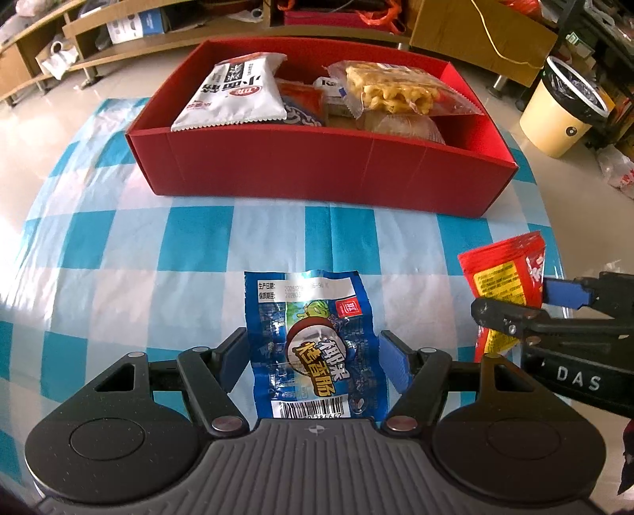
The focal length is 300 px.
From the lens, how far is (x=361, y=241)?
217 mm

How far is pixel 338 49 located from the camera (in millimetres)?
254

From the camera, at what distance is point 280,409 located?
13.0cm

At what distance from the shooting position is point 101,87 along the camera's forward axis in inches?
27.18

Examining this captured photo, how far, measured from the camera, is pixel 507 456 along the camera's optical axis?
0.04m

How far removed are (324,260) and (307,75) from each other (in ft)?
0.74

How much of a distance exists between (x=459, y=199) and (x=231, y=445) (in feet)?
0.74

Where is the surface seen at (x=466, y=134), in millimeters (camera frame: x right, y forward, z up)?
(140, 231, 125)

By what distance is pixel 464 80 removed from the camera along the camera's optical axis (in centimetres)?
23.0

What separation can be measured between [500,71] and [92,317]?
1.05m

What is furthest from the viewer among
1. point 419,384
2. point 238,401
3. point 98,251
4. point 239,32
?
point 239,32

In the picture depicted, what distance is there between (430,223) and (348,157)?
9.3 centimetres

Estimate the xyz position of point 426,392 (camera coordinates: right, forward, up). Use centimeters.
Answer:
(3.0, 7.4, -3.5)

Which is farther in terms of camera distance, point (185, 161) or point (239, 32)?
point (239, 32)

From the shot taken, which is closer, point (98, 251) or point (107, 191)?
point (98, 251)

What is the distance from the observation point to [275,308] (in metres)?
0.15

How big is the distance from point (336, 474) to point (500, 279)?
0.512ft

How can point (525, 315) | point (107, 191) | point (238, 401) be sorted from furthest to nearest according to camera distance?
point (107, 191), point (238, 401), point (525, 315)

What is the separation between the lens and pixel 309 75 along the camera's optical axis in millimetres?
283

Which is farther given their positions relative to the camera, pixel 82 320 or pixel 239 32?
pixel 239 32

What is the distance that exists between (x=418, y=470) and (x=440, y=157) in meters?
0.18

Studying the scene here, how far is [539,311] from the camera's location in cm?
11.2

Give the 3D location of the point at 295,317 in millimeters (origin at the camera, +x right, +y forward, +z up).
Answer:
(-11, 146, -24)
